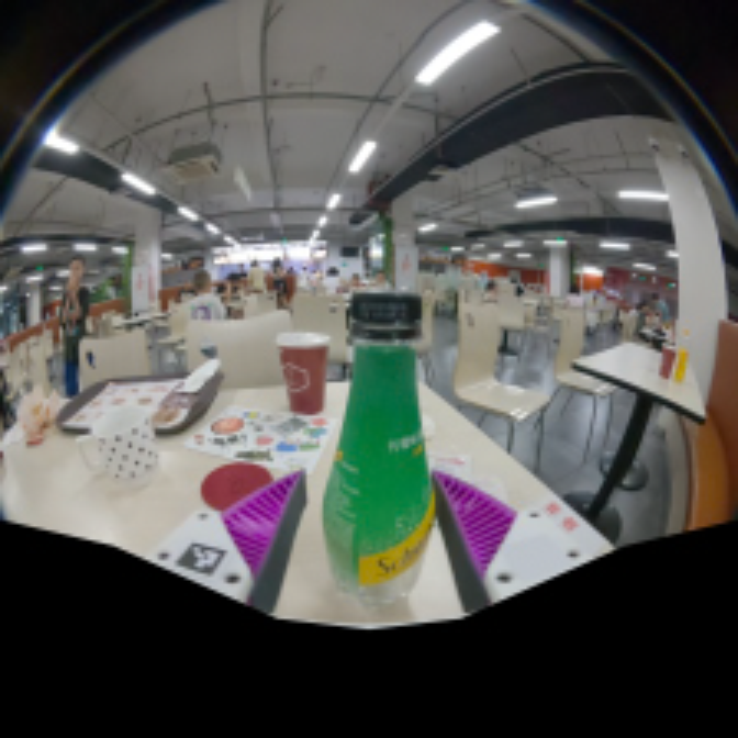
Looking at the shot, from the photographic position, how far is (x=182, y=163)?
2647 mm

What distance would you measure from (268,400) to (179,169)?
15.653ft

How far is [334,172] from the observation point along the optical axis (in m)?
4.96

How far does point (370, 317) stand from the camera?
0.11m

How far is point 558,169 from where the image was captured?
334.2cm

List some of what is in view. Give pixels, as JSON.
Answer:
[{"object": "white table", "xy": [100, 495]}]

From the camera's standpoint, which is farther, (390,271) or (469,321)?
(390,271)

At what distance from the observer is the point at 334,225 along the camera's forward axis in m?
7.58

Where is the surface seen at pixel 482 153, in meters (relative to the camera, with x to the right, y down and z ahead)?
(1.588, -3.044, 2.974)

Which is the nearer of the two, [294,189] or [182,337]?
[182,337]

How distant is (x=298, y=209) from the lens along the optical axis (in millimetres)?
6760

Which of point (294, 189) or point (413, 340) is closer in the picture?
point (413, 340)

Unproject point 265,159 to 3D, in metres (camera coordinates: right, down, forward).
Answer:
(-1.923, -3.781, 3.931)

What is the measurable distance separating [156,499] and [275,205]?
796.9 cm

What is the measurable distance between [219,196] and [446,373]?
6.32m

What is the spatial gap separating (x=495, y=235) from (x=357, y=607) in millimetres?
8849

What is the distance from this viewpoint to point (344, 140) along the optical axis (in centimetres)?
361.9

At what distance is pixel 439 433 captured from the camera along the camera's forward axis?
41.3cm
